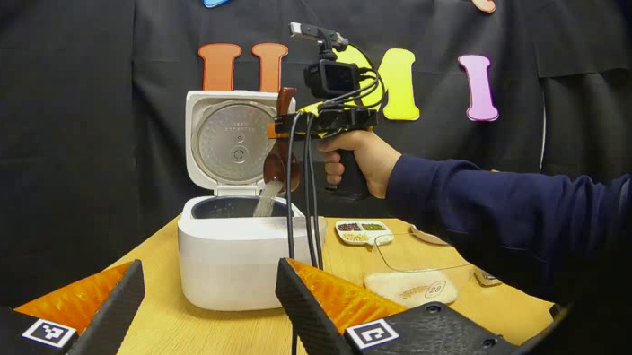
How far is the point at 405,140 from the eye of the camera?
1.00 m

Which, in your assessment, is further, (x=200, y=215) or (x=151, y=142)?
(x=151, y=142)

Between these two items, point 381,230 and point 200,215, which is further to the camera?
point 381,230

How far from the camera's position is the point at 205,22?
824mm

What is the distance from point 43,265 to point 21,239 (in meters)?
0.12

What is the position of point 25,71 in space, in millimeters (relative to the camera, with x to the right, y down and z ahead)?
(-711, -291, 391)

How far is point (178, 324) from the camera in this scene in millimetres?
353

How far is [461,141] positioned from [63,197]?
1.35m

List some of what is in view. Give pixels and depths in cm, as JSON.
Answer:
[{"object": "open white rice cooker", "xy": [238, 253], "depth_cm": 36.7}]

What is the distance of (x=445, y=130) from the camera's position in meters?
0.99

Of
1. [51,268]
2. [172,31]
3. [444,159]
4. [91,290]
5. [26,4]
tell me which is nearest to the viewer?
[91,290]

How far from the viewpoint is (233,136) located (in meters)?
0.56

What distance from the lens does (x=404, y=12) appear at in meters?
0.90

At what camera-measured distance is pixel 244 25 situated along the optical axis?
85.0 cm

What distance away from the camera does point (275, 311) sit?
43.3cm

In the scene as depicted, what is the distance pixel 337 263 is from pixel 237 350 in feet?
1.11

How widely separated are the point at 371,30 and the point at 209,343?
1.09m

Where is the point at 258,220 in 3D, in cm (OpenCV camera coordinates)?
(-8.2, 7.3, 42.0)
